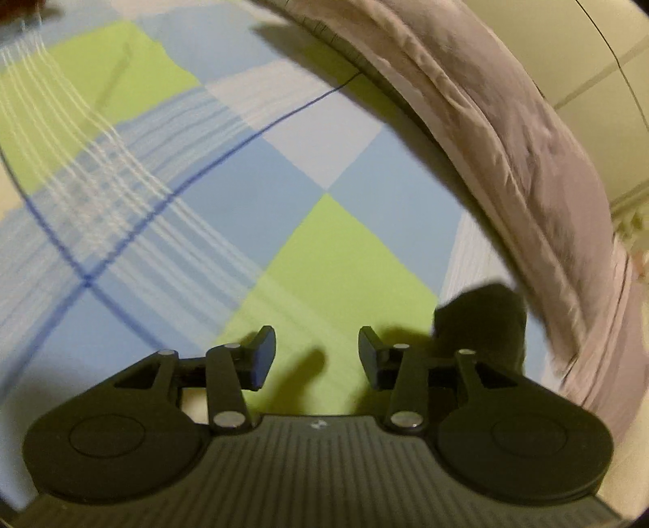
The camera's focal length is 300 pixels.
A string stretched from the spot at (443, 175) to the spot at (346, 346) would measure 270 mm.
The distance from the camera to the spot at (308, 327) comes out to 190 mm.
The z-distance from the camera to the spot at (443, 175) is 358 mm.
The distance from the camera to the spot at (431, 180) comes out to 338 mm.
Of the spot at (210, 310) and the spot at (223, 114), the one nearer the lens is the spot at (210, 310).
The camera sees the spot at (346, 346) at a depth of 201 mm.
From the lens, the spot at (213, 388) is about 77 mm away.
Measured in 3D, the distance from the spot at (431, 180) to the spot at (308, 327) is 246 mm.
